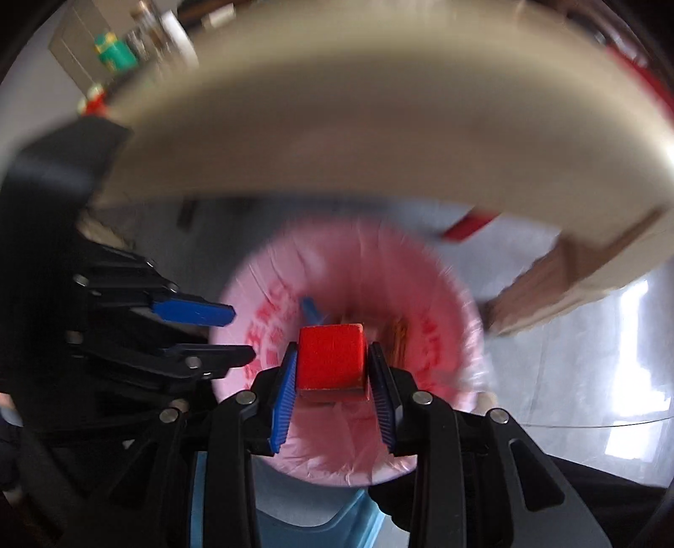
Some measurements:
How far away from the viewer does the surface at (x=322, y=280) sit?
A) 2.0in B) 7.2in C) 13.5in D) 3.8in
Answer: C)
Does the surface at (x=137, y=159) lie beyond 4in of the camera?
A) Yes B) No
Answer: A)
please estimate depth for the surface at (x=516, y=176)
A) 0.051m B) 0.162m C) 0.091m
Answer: C)
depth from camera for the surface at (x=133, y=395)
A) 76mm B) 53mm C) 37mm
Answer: A)
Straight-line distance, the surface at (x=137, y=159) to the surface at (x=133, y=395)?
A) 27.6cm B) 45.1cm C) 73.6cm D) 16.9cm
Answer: D)
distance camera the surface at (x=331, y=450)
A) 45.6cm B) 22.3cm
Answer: B)
